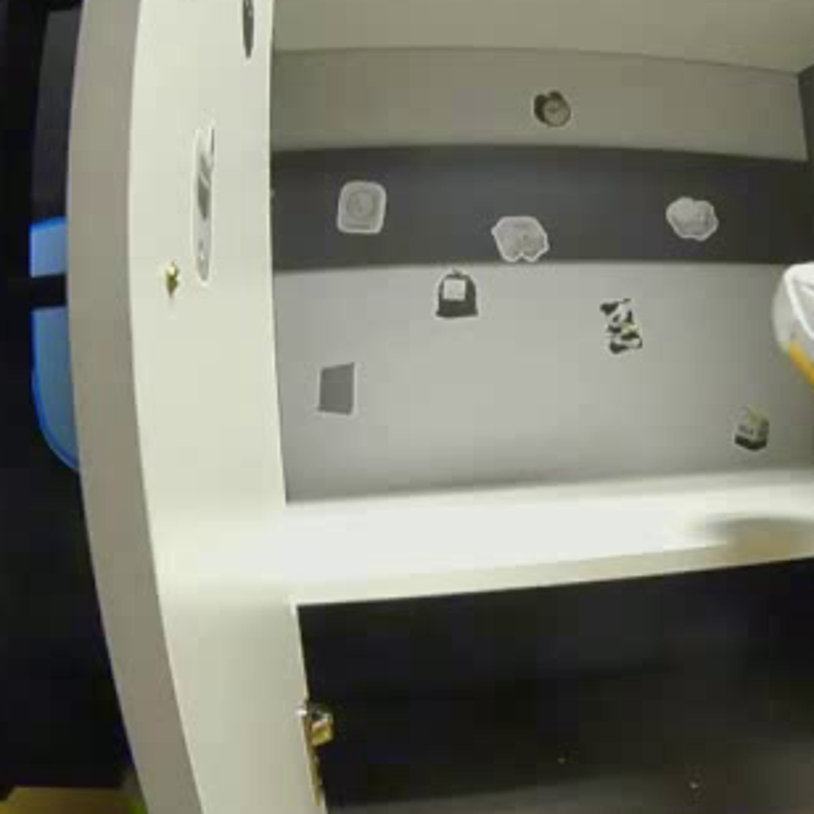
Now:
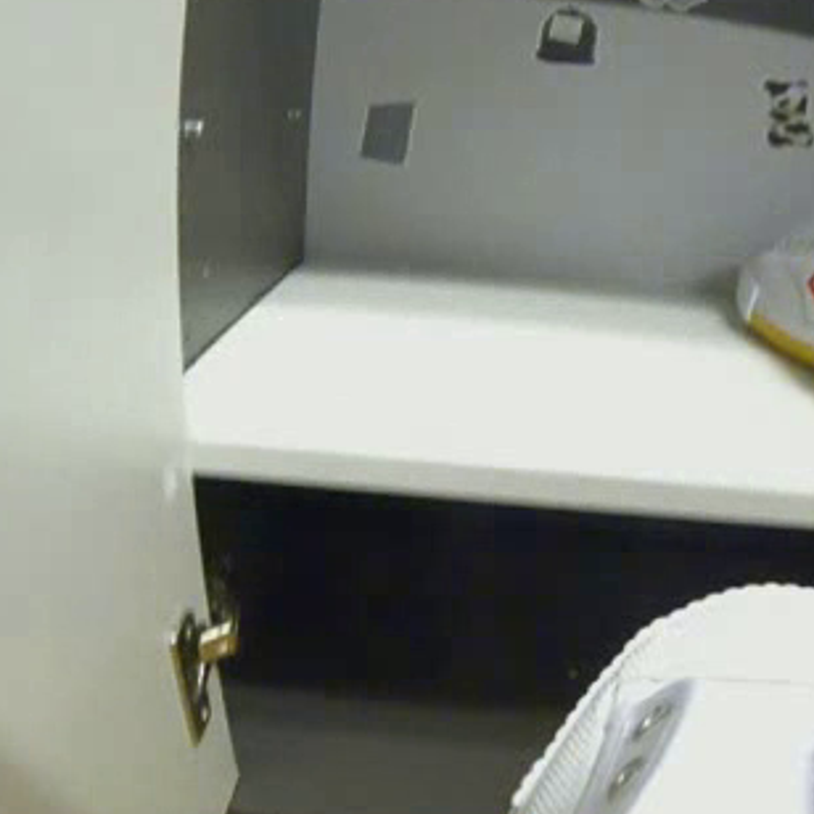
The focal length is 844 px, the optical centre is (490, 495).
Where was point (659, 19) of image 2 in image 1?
[517, 270]
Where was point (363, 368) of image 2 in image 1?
[383, 535]
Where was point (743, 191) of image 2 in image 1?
[600, 393]
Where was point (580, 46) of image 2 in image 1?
[465, 301]
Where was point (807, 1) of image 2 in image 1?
[618, 233]
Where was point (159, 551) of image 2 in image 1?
[286, 660]
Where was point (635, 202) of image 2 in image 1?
[523, 411]
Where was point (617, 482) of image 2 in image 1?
[574, 566]
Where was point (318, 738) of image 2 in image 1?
out of view
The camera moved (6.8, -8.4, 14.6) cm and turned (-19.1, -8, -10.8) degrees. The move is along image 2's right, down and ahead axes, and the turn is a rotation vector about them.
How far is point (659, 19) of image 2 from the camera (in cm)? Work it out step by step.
In image 1: (517, 270)
Lens distortion: too large to triangulate
Depth ~ 40.8 cm
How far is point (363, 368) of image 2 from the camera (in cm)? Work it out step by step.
In image 1: (383, 535)
Lens distortion: too large to triangulate
Depth ~ 33.2 cm
